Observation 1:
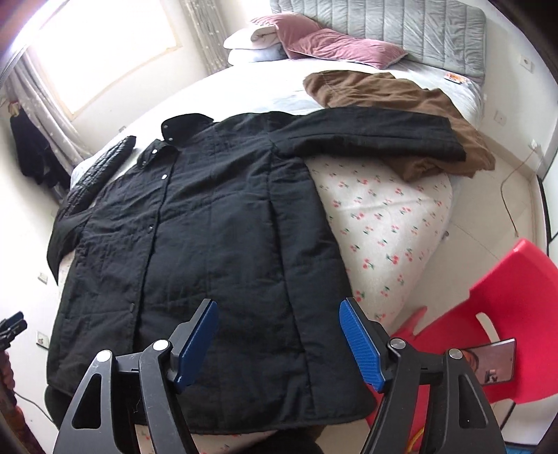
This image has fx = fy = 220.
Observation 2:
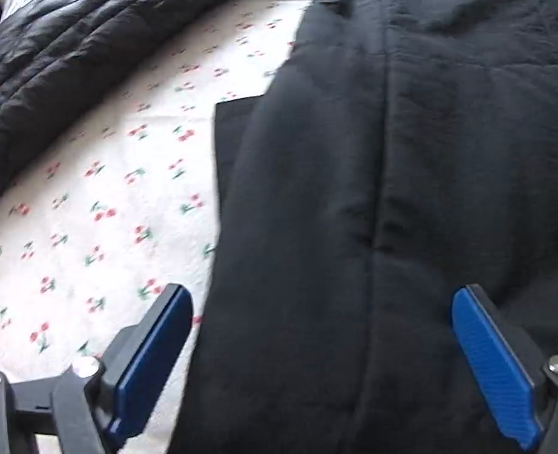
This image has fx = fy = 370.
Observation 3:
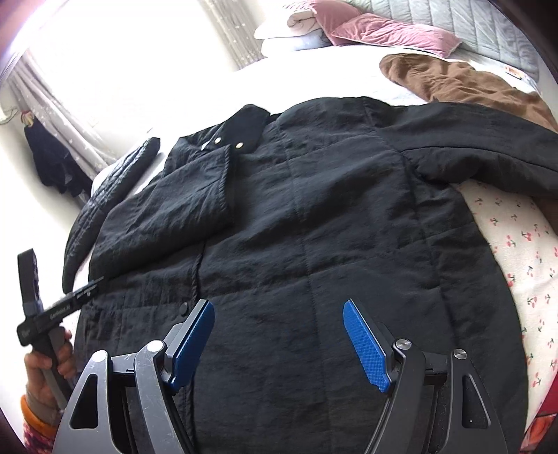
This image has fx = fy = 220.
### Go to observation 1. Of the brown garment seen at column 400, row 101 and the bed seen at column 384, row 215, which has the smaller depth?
The bed

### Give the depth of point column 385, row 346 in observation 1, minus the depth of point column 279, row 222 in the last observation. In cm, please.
-13.9 centimeters

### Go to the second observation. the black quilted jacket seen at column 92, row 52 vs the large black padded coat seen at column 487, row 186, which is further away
The black quilted jacket

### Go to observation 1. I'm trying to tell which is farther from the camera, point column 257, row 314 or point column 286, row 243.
Point column 286, row 243

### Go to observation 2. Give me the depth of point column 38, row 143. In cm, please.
Approx. 23.3 centimeters

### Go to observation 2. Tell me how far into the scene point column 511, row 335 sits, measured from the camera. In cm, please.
Approx. 7.4 centimeters

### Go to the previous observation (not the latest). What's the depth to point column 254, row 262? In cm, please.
Approx. 12.2 centimeters

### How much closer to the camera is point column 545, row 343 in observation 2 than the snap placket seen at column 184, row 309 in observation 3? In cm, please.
10.5 centimeters

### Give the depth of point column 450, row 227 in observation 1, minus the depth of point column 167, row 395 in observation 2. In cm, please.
53.6 centimeters

